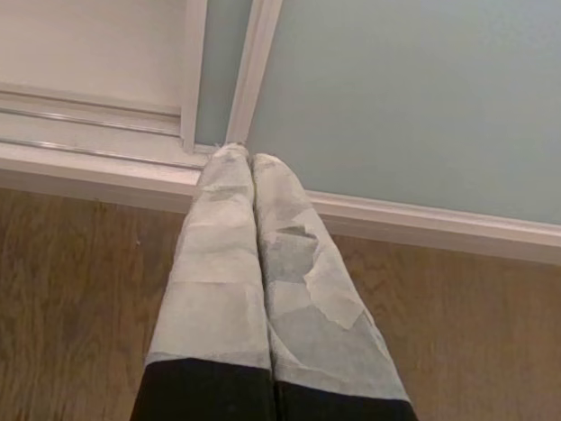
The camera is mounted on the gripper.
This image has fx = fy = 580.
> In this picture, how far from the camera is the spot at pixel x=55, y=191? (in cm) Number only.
69.2
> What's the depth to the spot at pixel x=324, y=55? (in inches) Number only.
18.1
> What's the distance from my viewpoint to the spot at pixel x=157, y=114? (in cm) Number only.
69.0
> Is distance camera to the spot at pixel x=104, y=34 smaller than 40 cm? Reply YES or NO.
NO
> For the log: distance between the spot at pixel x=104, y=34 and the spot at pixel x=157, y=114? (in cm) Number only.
13.2
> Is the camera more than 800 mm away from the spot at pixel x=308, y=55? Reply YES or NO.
NO
